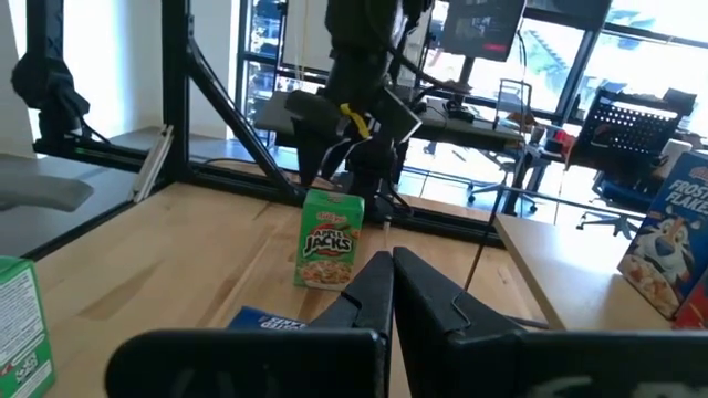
Do you think the green cereal box at (333,210) is too wide for the gripper fingers if they open to 20 cm?
[1] Yes
[2] No
[2]
With the wrist camera held in place, toward which side should the blue box at (665,260) be moved to centre it horizontally in the image?
[1] right
[2] left
[2]
which way does the green cereal box at (333,210) need to move to get to the blue box at (665,260)? left or right?
[1] left
[2] right
[2]
If someone dragged the green cereal box at (333,210) to the blue box at (665,260), would that drag bring the object closer to the camera or farther from it?
[1] farther
[2] closer
[2]
